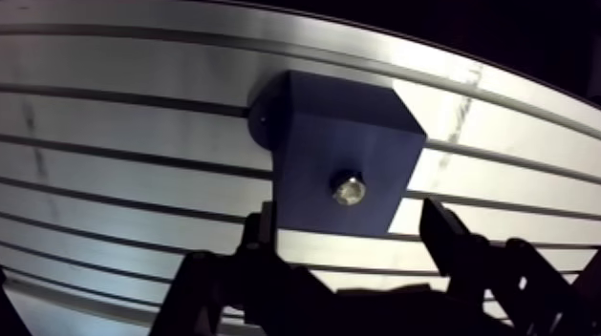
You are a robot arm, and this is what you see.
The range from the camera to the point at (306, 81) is 22.3cm.
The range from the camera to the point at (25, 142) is 25.5cm.
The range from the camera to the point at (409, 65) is 24.0cm.
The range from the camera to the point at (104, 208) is 29.6cm.
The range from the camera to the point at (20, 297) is 35.5cm.
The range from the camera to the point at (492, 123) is 26.8cm.
